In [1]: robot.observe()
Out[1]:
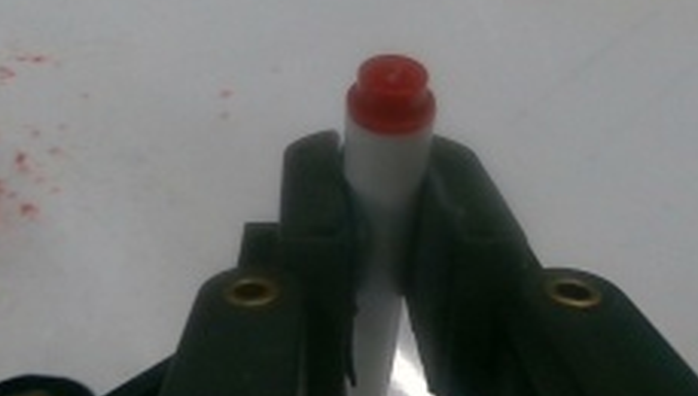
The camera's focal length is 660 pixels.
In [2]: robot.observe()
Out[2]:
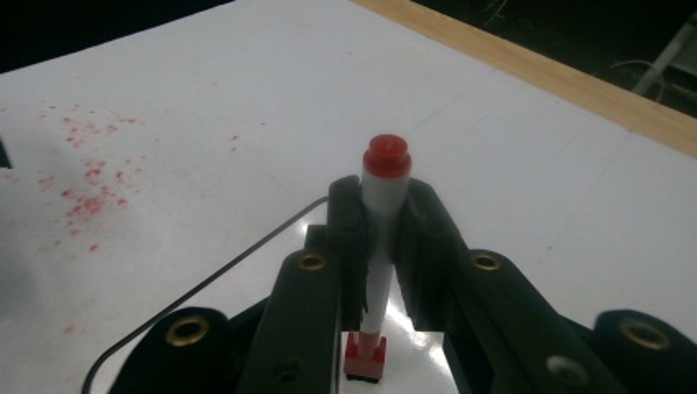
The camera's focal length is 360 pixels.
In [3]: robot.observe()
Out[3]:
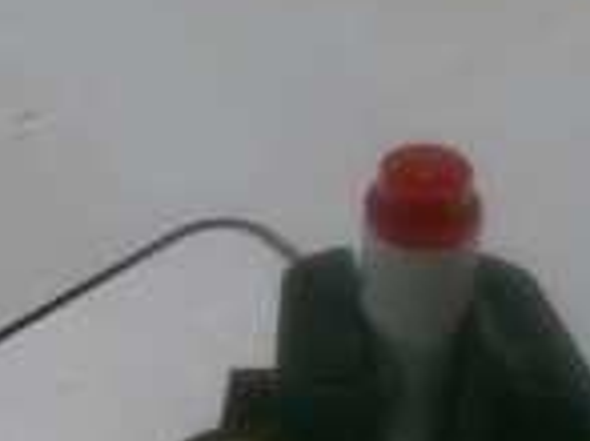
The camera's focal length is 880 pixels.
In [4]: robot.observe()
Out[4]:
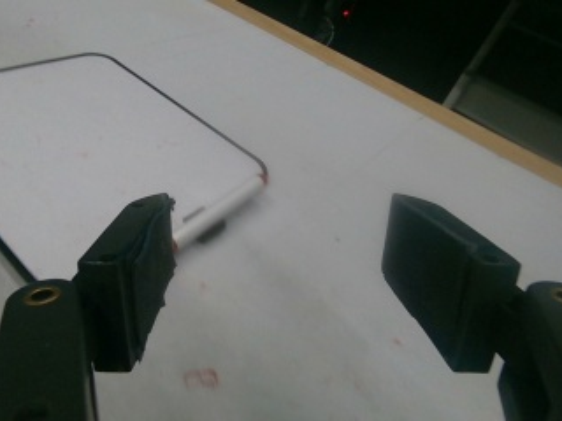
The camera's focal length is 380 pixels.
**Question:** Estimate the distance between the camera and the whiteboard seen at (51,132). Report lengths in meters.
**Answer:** Approximately 0.234m.

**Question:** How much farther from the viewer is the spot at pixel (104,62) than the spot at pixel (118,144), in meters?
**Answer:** Roughly 0.072m farther from the camera.

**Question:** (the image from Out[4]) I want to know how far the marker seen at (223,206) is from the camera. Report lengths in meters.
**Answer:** The marker seen at (223,206) sits about 0.230m away.

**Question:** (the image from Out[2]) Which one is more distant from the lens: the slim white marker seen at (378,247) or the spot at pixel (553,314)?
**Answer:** My answer is the slim white marker seen at (378,247).

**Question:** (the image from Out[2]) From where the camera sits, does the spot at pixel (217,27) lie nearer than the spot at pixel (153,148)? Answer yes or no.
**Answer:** no

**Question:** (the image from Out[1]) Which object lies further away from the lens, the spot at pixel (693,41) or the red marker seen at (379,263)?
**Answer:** It's the spot at pixel (693,41).

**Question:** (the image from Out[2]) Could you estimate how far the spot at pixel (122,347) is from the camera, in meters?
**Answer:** That's 0.161m.

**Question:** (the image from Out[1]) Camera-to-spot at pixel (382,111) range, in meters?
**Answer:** 0.084m or so.

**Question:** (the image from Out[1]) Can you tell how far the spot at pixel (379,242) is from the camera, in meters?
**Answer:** That's 0.094m.

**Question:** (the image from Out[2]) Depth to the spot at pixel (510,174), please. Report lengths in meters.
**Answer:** 0.245m or so.

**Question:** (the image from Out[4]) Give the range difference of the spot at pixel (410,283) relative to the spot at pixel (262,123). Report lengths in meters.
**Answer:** Roughly -0.218m.

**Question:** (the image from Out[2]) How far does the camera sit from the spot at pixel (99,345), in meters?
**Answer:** About 0.163m.

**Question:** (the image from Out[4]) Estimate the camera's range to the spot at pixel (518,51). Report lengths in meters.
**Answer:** Somewhere near 1.442m.

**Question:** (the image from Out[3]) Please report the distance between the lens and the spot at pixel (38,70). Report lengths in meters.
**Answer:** 0.322m, roughly.

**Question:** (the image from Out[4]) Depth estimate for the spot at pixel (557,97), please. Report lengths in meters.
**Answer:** Roughly 1.419m from the viewpoint.

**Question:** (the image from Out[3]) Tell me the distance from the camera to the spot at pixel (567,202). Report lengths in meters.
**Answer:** About 0.259m.

